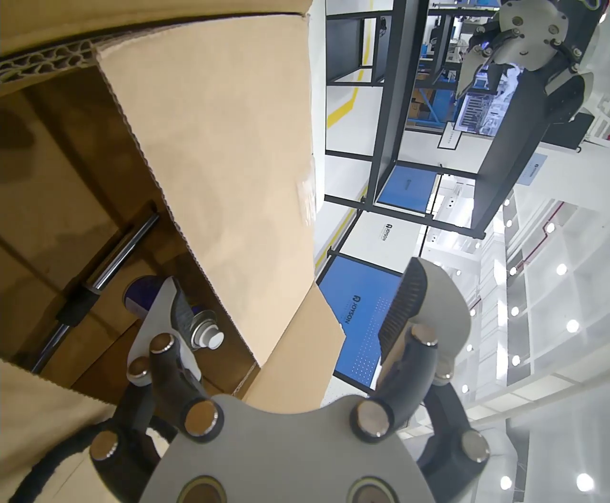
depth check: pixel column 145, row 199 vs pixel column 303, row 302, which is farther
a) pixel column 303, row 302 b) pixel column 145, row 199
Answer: a
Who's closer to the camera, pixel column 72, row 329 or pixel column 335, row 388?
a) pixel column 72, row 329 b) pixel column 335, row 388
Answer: a
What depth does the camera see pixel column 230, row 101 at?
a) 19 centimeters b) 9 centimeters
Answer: b
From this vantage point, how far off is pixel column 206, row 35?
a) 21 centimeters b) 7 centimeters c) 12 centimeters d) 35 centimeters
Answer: b
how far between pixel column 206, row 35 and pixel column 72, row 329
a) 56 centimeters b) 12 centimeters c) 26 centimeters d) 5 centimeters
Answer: c
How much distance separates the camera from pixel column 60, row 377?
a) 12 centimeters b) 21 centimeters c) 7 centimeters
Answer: b
